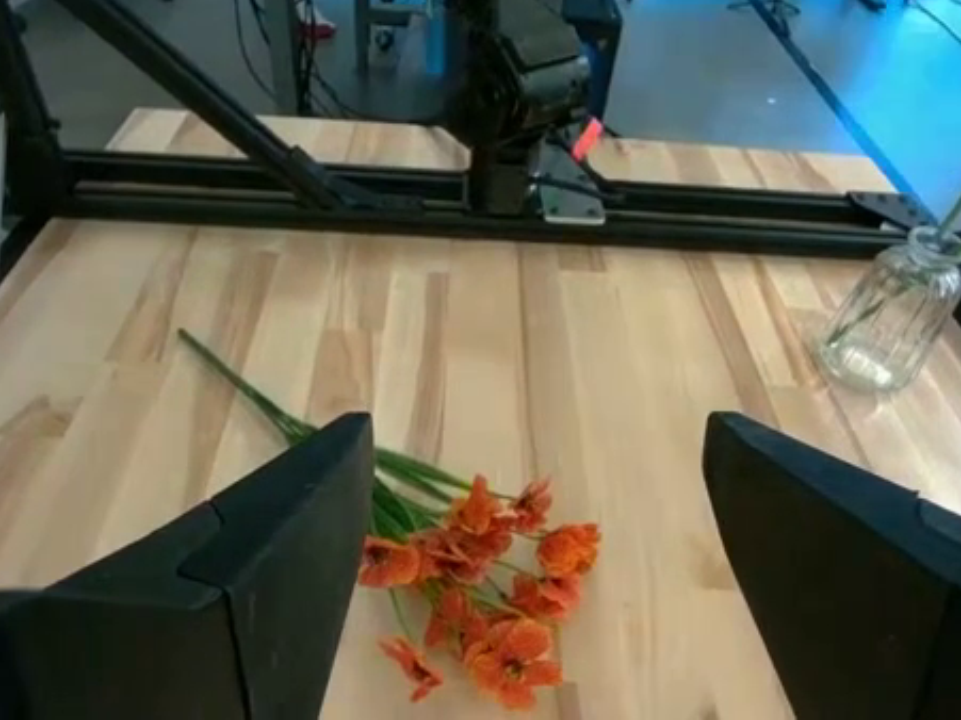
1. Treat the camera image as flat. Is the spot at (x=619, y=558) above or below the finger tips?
below
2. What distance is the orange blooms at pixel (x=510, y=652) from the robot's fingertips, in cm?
22.3
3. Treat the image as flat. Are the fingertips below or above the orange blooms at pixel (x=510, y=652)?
above
